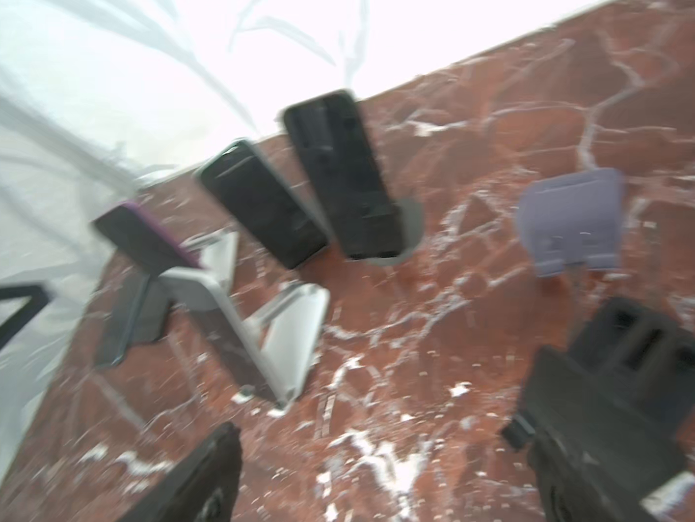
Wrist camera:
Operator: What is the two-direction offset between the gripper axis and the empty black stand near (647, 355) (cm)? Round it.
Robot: 15 centimetres to the right; 5 centimetres down
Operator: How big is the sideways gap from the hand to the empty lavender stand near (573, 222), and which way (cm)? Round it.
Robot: 14 centimetres to the right
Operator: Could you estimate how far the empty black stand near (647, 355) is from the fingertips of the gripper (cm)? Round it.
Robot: about 18 centimetres
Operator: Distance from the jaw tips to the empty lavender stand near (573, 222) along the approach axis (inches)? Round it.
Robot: about 6 inches
